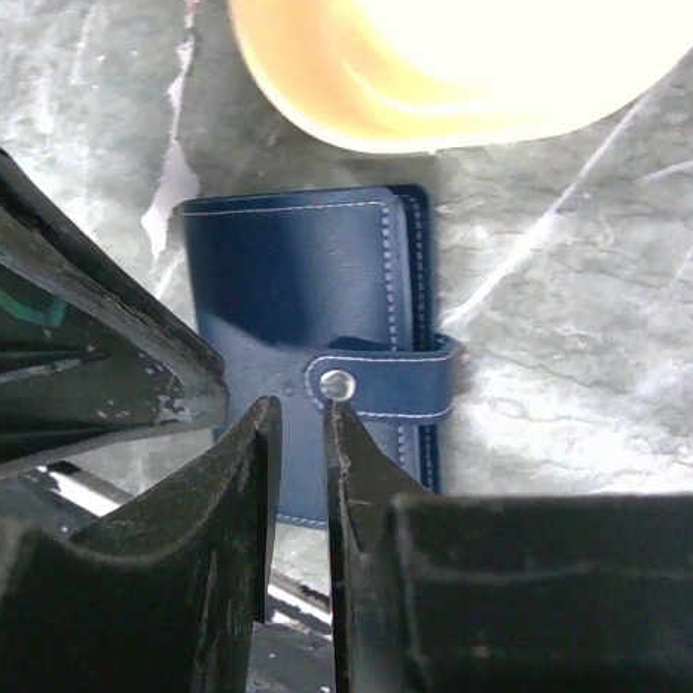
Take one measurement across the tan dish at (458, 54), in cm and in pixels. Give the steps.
True span: about 8.7 cm
Edge pixels: (247, 68), (674, 68)
Span in pixels = 674 - 247 = 427 px
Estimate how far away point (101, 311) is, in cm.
13.5
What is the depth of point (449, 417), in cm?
19.9
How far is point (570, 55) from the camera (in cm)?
15.8
